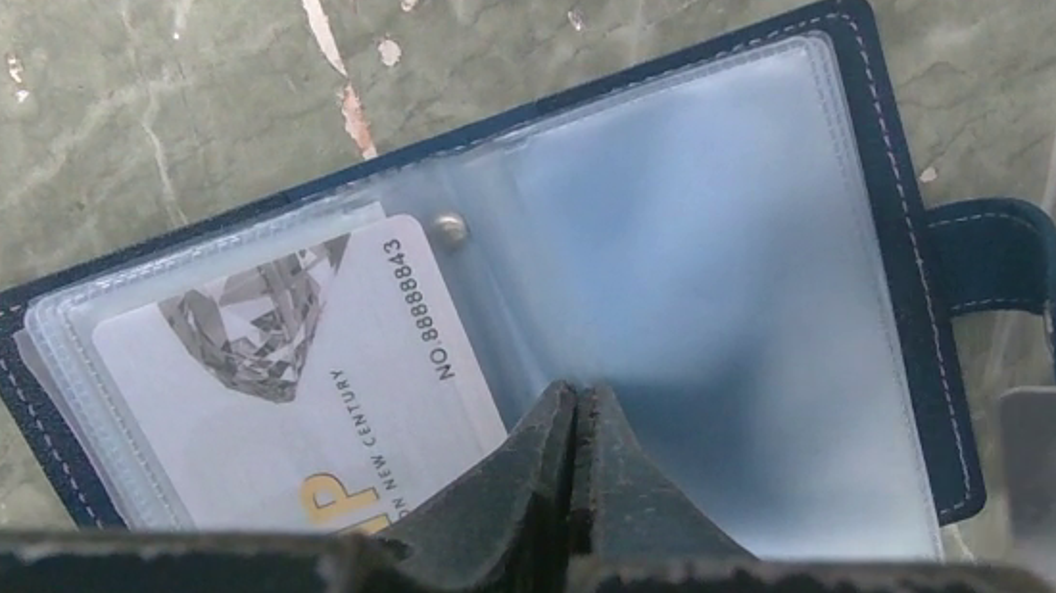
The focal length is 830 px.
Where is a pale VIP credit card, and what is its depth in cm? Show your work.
Location: (296, 371)
Opposite edges: (153, 457), (468, 339)
Span in pixels = sqrt((468 - 153)^2 + (457 - 339)^2) = 336 px
Physical span ≈ 5.9 cm
Distance from the camera = focal length * physical span / span in pixels = 830 * 5.9 / 336 = 14.6 cm
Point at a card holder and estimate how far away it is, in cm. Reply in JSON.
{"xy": [697, 256], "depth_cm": 14.5}
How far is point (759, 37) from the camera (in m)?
0.14
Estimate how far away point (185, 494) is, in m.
0.15
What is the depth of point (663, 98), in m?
0.14
